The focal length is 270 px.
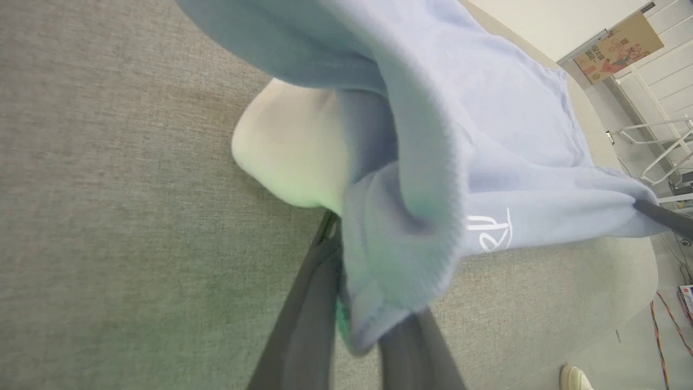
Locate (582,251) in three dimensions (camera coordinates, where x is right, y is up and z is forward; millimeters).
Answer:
(258, -72, 278)

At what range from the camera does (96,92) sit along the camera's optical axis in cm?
10.7

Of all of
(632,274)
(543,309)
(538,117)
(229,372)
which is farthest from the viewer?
(632,274)

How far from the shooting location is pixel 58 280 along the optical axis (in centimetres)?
8.8

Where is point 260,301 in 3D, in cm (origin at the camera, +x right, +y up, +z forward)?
(-3.9, -5.3, 11.8)

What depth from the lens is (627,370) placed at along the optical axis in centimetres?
90.9

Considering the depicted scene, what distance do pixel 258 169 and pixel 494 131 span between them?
221 mm

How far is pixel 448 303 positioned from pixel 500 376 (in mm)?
81

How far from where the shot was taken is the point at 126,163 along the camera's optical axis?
0.348 ft

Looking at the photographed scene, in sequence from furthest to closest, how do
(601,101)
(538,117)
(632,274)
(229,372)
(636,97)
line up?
(636,97) > (601,101) > (632,274) > (538,117) > (229,372)

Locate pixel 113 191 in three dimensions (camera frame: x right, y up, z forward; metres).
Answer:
(-0.092, -0.003, 0.102)

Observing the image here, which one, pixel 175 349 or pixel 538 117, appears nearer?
pixel 175 349

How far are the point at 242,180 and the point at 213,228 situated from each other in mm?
25

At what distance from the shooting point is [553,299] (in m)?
0.23

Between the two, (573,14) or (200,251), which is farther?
(573,14)

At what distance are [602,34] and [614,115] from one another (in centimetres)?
137.5

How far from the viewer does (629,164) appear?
1872 mm

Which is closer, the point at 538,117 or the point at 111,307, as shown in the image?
the point at 111,307

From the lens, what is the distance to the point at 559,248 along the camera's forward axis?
0.25 metres

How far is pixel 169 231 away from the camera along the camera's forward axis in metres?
0.11

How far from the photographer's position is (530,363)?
206 millimetres

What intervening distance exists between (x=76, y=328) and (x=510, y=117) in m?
0.34

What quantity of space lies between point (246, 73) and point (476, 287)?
0.20m
